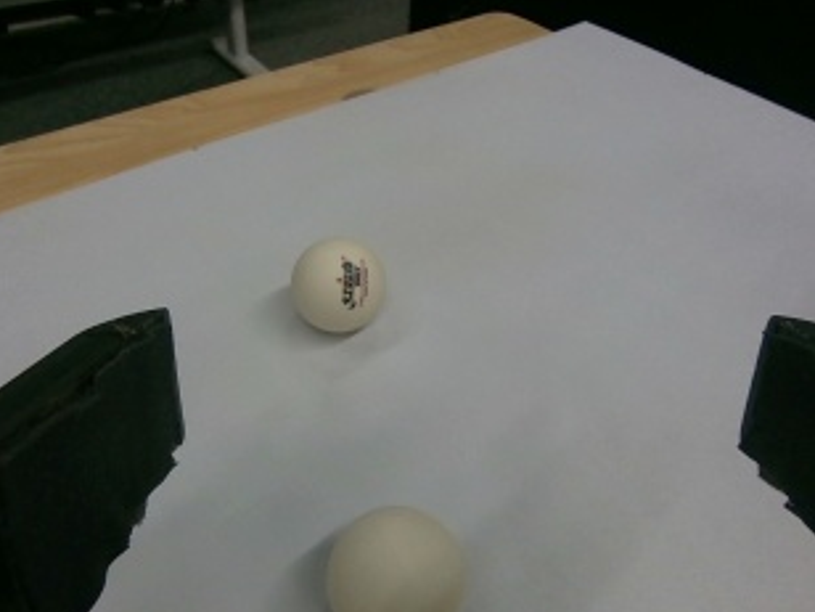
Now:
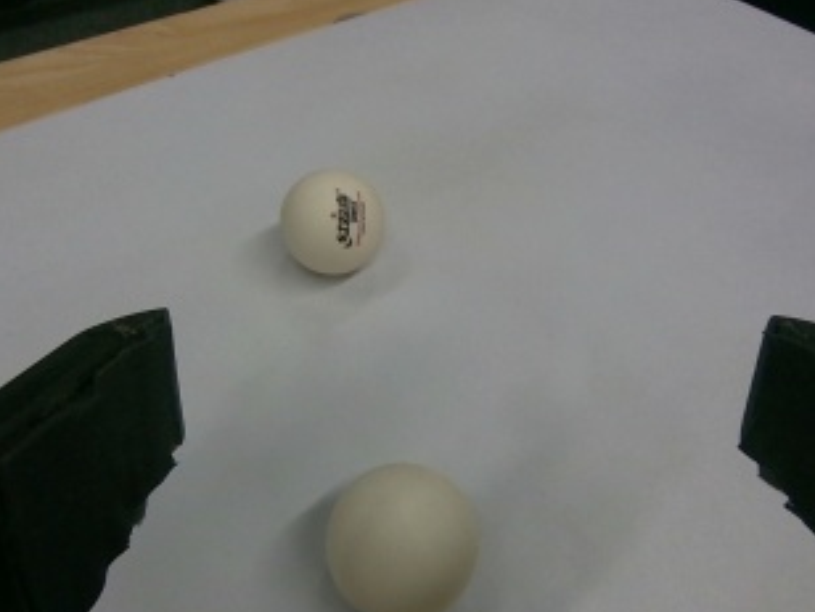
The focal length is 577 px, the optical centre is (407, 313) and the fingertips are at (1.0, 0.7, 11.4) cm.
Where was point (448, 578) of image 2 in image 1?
[437, 609]
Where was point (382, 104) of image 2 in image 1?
[386, 176]
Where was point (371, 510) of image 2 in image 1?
[367, 546]
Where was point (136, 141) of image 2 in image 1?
[161, 209]
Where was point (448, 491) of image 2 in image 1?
[439, 530]
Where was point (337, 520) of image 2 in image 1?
[336, 558]
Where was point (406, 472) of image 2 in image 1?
[400, 513]
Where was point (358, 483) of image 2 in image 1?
[356, 524]
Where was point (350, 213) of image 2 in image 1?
[354, 278]
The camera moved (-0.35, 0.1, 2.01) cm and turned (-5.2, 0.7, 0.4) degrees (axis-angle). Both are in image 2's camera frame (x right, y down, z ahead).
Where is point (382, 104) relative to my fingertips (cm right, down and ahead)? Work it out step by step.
In image 1: (386, 176)
Lens distortion: small, but there's too little parallax to triangulate reliably
Depth by eye ~ 31.1 cm
Right of the camera = (x - centre x) * depth / focal length = (382 - 407) * 31.1 / 577 = -1.3 cm
Down from the camera = (y - centre y) * depth / focal length = (104 - 313) * 31.1 / 577 = -11.3 cm
Offset = (right, down, depth) - fingertips = (-1.3, -11.3, 31.1) - (1.0, 0.7, 11.4) = (-2.3, -12.0, 19.7) cm
Between the fingers? no
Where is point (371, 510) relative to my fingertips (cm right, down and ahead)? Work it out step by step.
In image 1: (367, 546)
Lens distortion: small
Corrected for the turn = (367, 546) rotated by (5.2, -0.7, -0.4) degrees = (363, 488)
Disparity in y = 488 - 510 = -22 px
Pixels from centre = 488 - 313 = 175 px
Depth = (focal length * move down - pixels from centre * move ahead) / disparity = (577 * 0.1 - 175 * 2.01) / (-22) = (57.7 - 351.75) / (-22) = -294.05 / (-22) = 13.4 cm
Right of the camera = (x - centre x) * depth / focal length = (371 - 407) * 13.4 / 577 = -0.8 cm
Down from the camera = (y - centre y) * depth / focal length = (510 - 313) * 13.4 / 577 = 4.6 cm
Offset = (right, down, depth) - fingertips = (-0.8, 4.6, 13.4) - (1.0, 0.7, 11.4) = (-1.8, 3.9, 2.0) cm
Between the fingers? no
